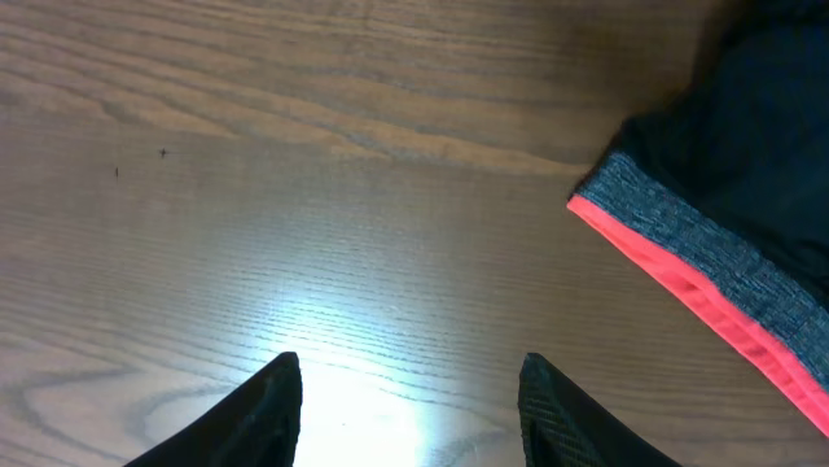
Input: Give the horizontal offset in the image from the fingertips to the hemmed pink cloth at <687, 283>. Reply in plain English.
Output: For the fingers to line up with the hemmed pink cloth at <687, 283>, the hand should shift 7.1 in to the right.
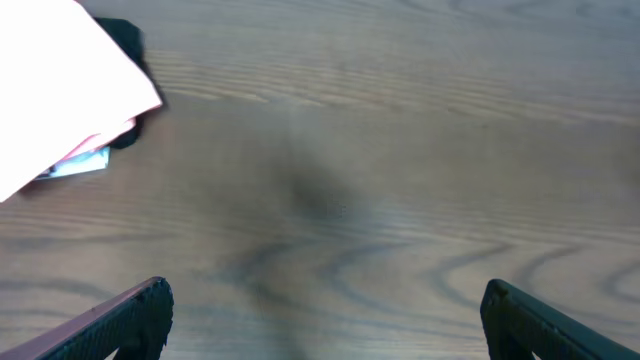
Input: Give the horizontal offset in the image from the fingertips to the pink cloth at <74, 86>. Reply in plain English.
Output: For the fingers to line up with the pink cloth at <74, 86>, the hand should shift 10.4 in to the left.
